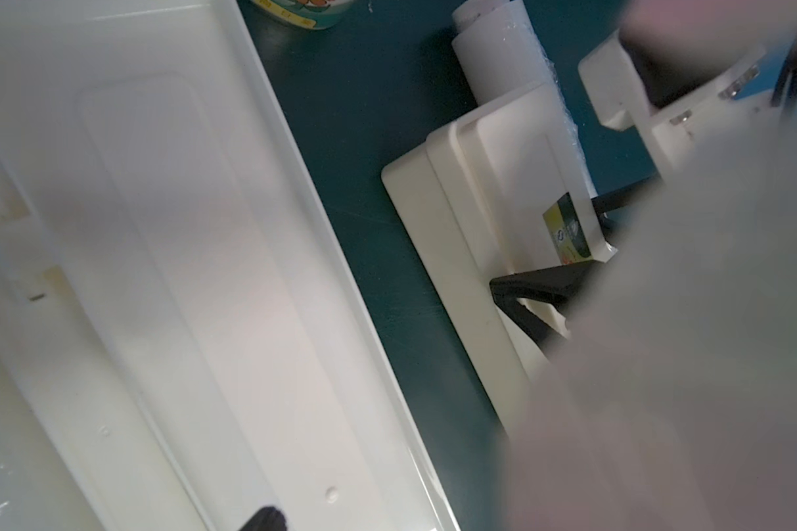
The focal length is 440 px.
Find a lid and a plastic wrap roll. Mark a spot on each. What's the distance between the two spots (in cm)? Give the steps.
Lid: pixel (79, 135), depth ≈ 13.0 cm
Plastic wrap roll: pixel (499, 50), depth ≈ 27.9 cm
Offset across the image ≈ 16.5 cm
Depth offset = 27.9 - 13.0 = 14.9 cm
Distance = √(offset across the image² + depth offset²) = √(16.5² + 14.9²) = 22.2 cm
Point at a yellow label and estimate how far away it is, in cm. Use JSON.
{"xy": [263, 1], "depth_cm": 22.6}
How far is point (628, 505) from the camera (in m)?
0.172
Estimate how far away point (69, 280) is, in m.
0.134
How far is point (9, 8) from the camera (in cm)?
11.8
